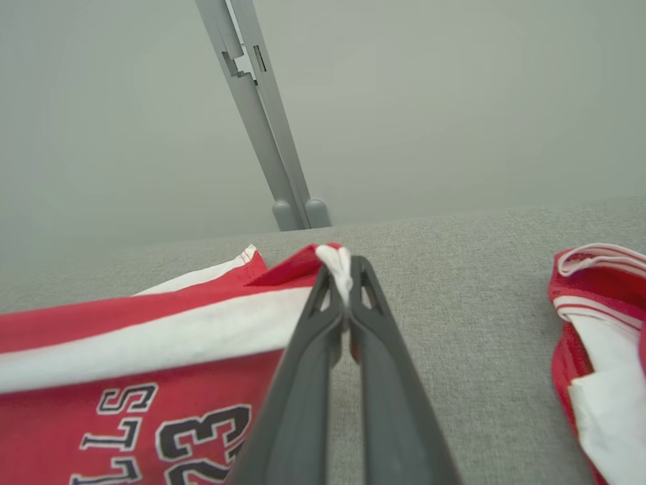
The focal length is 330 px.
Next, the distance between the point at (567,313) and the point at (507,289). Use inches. 2.1 inches or so.
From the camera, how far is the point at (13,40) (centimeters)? That's 52.6 centimeters.
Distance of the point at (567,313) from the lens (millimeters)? 164 millimeters or so.
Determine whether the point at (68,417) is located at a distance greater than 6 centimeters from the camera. yes
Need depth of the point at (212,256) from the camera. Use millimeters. That's 331 millimeters.
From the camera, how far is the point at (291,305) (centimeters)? Depth: 10.7 centimeters.
